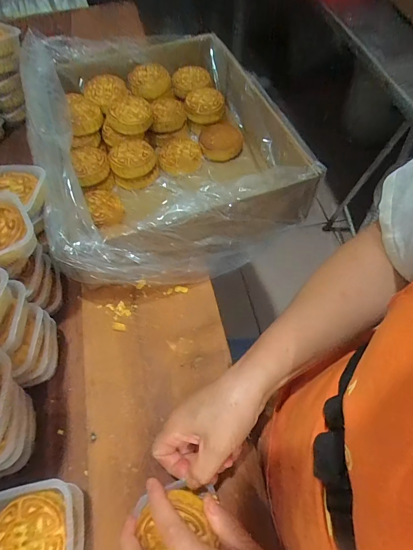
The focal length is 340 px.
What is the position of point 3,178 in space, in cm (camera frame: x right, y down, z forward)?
(-24.2, -11.5, 40.3)

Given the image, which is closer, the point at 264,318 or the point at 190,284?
the point at 190,284

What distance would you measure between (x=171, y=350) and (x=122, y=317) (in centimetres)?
7.9

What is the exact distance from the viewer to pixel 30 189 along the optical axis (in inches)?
15.60

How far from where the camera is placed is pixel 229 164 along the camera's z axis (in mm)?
559

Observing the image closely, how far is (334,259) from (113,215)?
312 mm

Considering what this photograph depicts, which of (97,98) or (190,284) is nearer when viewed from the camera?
(190,284)

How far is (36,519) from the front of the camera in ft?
0.925

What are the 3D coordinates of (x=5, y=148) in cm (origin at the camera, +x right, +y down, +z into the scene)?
(-37.1, -23.4, 62.4)

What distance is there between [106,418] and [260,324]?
823 millimetres

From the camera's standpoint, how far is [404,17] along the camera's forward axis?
697 millimetres

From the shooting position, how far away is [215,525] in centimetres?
28.3

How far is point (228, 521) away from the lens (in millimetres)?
285

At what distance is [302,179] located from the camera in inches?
16.78

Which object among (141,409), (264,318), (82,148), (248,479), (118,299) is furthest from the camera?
(264,318)

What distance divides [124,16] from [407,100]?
0.663 m

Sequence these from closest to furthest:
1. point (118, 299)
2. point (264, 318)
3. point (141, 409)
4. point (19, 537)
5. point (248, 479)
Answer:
point (19, 537) → point (248, 479) → point (141, 409) → point (118, 299) → point (264, 318)

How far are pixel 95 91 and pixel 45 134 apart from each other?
16.6 centimetres

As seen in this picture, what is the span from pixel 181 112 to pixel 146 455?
0.506 meters

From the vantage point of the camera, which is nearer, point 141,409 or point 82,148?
point 141,409

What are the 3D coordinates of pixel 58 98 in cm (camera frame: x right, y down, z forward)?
(-22.1, -26.5, 50.5)

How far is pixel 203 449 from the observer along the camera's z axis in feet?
0.970

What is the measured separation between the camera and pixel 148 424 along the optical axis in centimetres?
37.6
